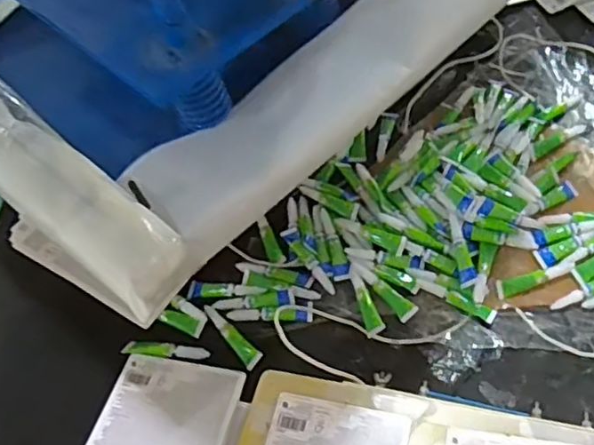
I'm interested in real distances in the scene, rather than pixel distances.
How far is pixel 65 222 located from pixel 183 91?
5.44 inches

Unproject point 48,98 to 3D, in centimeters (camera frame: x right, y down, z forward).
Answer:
(-23.5, -11.8, 62.1)

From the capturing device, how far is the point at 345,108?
1.775 feet

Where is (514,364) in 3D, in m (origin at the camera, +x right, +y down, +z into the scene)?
(0.202, 0.133, 0.547)

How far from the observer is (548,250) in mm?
589

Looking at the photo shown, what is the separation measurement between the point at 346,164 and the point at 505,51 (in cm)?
26.9

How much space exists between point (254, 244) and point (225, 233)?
0.483ft

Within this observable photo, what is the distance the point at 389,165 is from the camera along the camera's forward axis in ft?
2.204

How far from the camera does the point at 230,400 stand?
55.9cm

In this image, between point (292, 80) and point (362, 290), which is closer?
point (292, 80)

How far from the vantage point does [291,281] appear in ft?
2.043

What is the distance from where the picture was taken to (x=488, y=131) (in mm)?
681

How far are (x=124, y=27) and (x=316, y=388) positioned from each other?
0.347 meters

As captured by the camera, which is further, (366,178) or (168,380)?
(366,178)

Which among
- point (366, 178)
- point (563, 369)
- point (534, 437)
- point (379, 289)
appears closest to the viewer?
point (534, 437)

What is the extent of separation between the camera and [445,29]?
0.588 m

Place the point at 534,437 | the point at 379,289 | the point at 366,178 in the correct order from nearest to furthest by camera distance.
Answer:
the point at 534,437
the point at 379,289
the point at 366,178

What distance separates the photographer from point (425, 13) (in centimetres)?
57.3

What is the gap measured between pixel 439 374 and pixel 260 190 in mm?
237

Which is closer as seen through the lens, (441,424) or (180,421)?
(441,424)

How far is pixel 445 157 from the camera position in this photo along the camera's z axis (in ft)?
2.148

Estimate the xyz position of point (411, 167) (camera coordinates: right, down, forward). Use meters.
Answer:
(0.125, -0.060, 0.658)

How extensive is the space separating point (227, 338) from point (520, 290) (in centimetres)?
28.9
